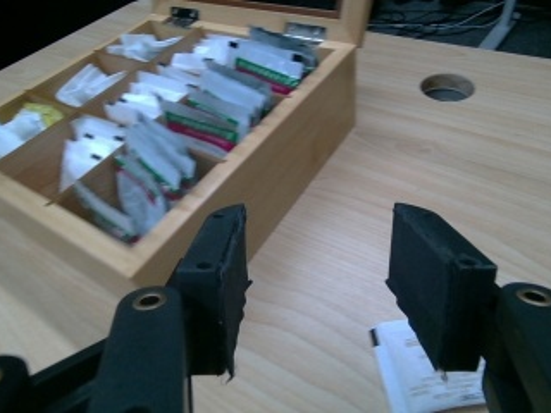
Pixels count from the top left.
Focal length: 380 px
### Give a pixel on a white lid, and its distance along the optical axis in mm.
not in frame

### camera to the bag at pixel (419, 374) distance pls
189 millimeters

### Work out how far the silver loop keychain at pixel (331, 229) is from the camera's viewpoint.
no silver loop keychain visible

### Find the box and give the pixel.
(295, 172)

